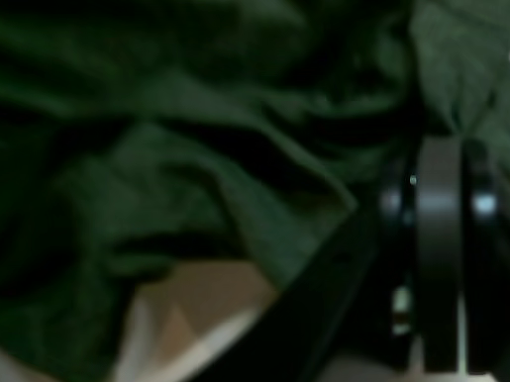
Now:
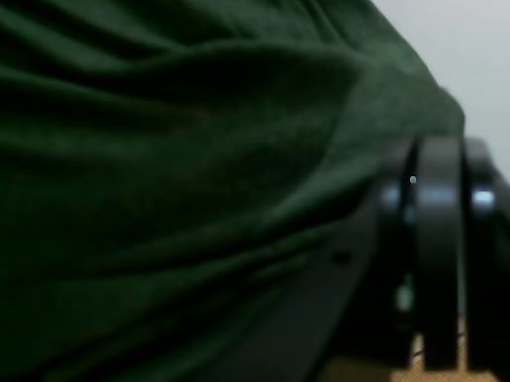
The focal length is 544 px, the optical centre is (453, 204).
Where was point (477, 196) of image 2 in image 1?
on the gripper
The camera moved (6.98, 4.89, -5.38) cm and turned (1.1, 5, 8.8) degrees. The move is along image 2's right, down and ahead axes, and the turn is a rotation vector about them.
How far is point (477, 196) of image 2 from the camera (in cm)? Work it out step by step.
In image 1: it moves with the camera, so can't triangulate
Estimated depth ≈ 9.4 cm
